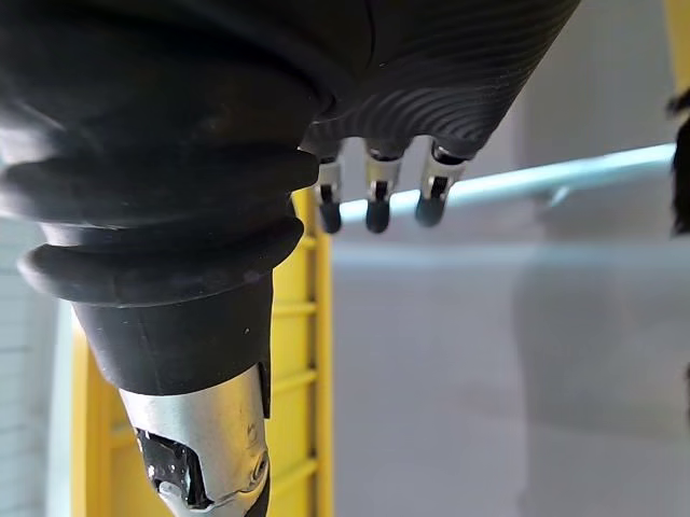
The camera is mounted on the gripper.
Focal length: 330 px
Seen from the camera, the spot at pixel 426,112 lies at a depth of 80 millimetres.
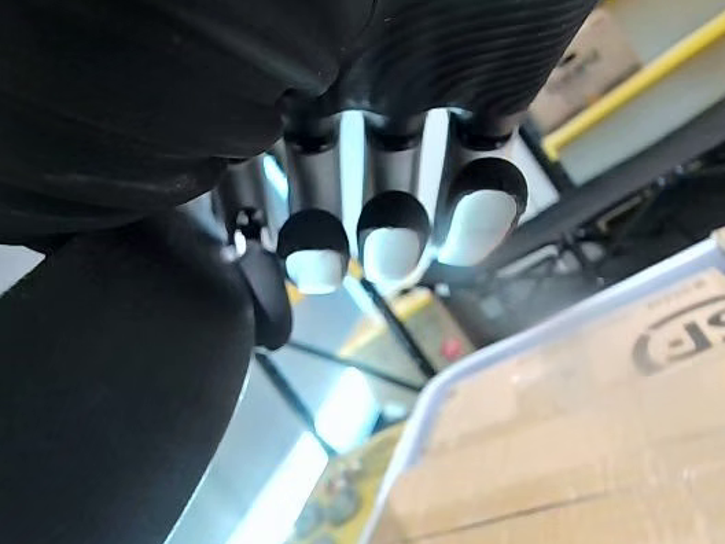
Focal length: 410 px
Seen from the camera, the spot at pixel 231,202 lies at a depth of 107 millimetres.
